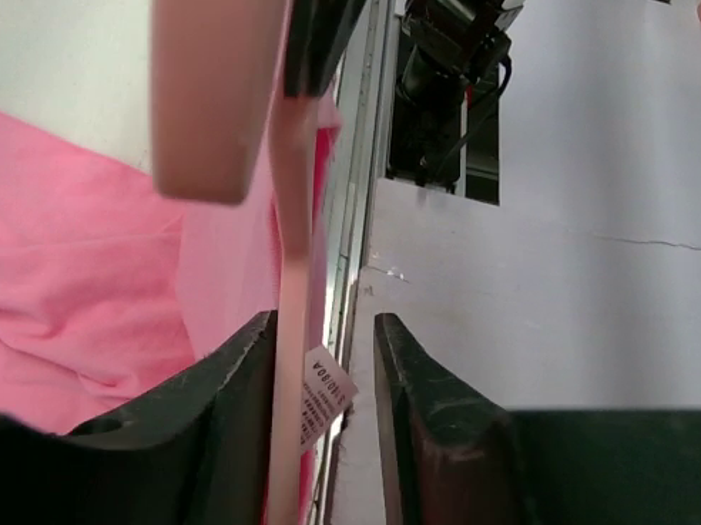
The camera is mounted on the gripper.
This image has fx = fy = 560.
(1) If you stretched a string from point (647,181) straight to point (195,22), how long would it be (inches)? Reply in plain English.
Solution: Straight line: 24.6 inches.
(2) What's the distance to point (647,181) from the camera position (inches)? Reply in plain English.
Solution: About 23.2 inches from the camera.
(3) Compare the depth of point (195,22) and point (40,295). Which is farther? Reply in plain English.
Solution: Point (40,295) lies farther out.
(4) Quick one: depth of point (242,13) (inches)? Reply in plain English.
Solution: 2.6 inches.
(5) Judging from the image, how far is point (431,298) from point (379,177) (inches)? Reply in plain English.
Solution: I get 4.9 inches.
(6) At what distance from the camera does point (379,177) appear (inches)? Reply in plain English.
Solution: Estimated at 20.5 inches.
